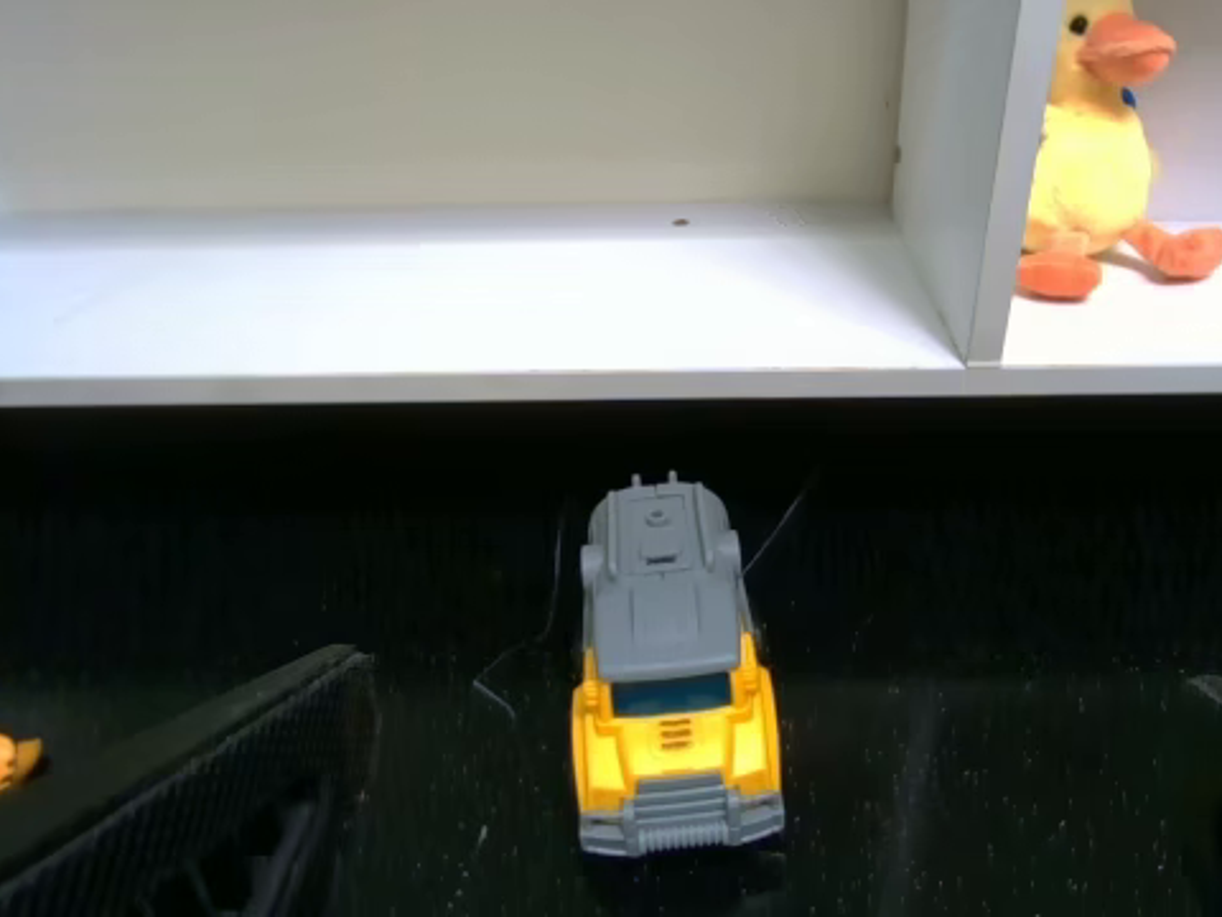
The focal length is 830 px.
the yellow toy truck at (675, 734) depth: 0.22 m
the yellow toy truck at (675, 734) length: 0.11 m
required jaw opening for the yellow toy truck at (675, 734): 0.05 m
